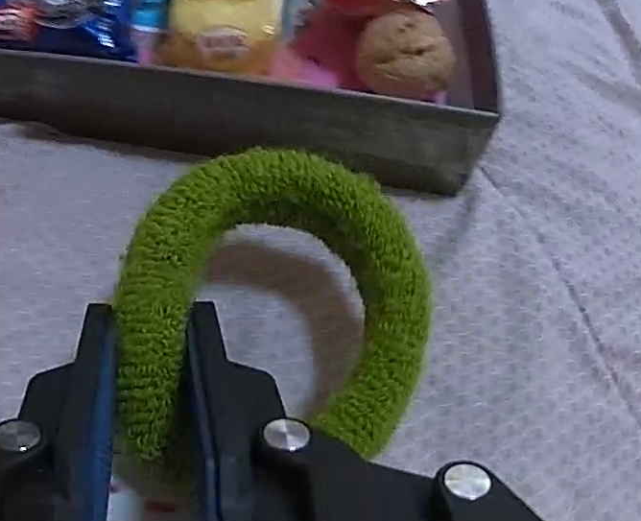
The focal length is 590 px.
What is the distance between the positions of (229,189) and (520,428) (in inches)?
3.73

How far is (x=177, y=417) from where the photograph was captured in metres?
0.10

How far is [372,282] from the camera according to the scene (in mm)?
129

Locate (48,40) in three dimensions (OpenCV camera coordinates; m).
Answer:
(-0.086, -0.070, 0.165)

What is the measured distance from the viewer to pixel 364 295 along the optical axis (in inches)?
5.13

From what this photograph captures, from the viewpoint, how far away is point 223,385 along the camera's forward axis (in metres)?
0.09

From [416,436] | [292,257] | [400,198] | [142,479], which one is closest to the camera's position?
[142,479]

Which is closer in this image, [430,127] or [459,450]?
[459,450]

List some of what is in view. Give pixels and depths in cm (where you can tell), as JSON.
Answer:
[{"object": "fuzzy green hair ring", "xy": [353, 256]}, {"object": "grey tray", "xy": [122, 99], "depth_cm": 16.2}]

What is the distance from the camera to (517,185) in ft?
0.62

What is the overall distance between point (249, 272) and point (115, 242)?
0.04m

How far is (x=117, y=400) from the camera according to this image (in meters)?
0.10

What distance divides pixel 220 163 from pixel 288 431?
71mm

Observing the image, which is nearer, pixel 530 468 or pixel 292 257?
pixel 530 468

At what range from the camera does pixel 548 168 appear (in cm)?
19.4

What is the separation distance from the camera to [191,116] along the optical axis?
0.543ft

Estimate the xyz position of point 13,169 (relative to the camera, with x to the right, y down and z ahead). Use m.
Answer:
(-0.093, -0.027, 0.161)

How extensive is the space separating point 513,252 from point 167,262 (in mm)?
107
